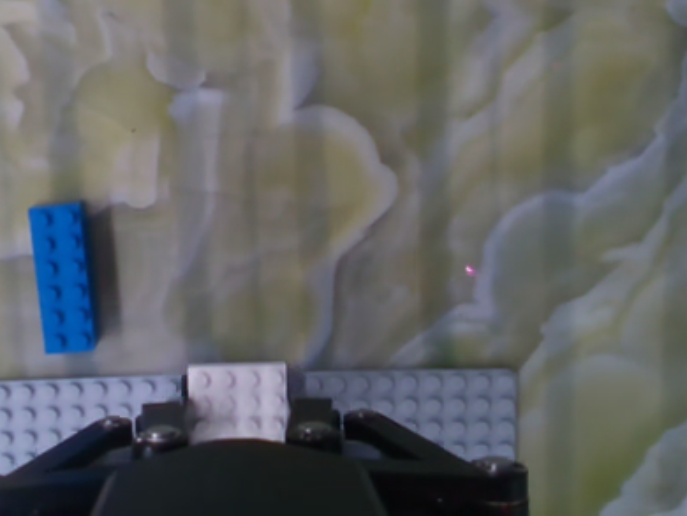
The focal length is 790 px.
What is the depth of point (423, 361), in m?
0.268
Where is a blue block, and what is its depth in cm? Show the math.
Position in the image: (67, 307)
Edge pixels: (55, 204), (73, 351)
Span in pixels = sqrt((73 - 55)^2 + (351 - 204)^2) = 148 px
Real span: about 4.8 cm
Distance = focal length * real span / span in pixels = 790 * 4.8 / 148 = 25.6 cm
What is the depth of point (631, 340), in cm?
26.8
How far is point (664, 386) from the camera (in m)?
0.270
